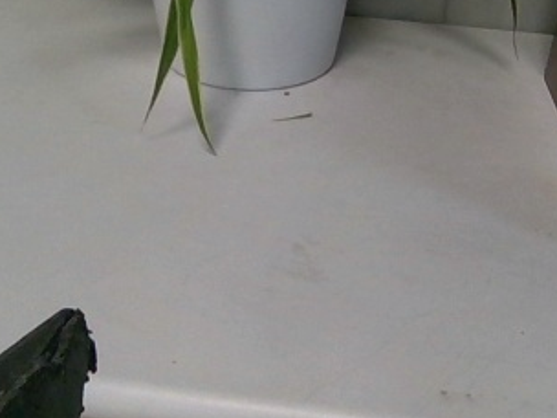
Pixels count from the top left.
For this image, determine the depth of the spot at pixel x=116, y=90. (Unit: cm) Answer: 56.6 cm.
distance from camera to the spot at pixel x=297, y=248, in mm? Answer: 406 mm.
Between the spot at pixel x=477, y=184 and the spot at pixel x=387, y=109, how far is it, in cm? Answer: 11.4 cm.
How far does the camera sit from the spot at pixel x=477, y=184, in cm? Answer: 46.5 cm.
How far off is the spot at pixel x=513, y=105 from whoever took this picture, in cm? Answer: 56.4 cm.
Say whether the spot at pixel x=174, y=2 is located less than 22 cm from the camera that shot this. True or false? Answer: False.
